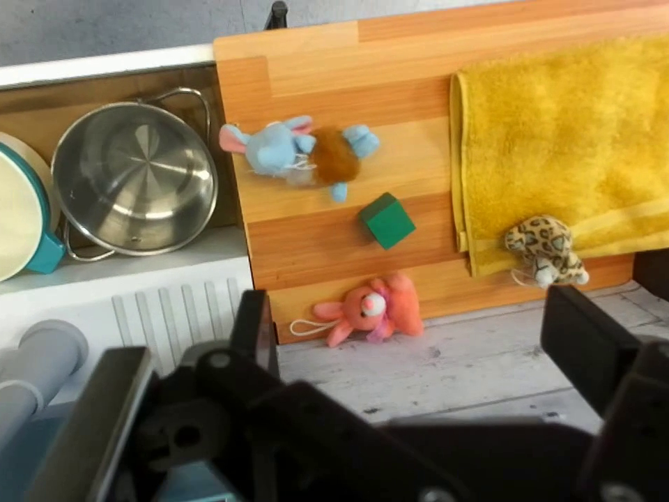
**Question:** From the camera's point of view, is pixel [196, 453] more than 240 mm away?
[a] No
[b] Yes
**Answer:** [a] No

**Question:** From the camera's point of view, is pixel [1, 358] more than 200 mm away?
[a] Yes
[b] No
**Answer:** [a] Yes

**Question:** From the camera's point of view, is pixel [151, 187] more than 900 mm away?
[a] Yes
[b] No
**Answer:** [b] No

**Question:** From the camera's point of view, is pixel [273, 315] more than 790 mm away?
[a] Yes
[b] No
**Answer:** [b] No

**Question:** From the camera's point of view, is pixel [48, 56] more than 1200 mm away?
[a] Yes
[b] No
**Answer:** [b] No

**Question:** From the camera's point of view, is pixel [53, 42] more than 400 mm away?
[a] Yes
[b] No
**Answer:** [a] Yes

